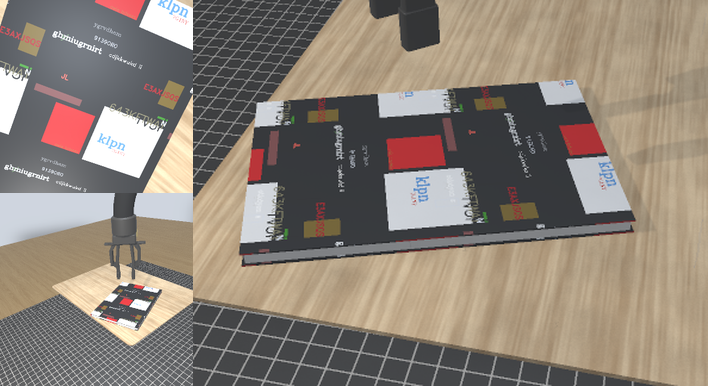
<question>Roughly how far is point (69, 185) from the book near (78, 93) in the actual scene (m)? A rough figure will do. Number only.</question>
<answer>0.08</answer>
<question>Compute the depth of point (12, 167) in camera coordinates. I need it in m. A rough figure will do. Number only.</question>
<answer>0.21</answer>
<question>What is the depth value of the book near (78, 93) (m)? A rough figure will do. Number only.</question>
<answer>0.19</answer>
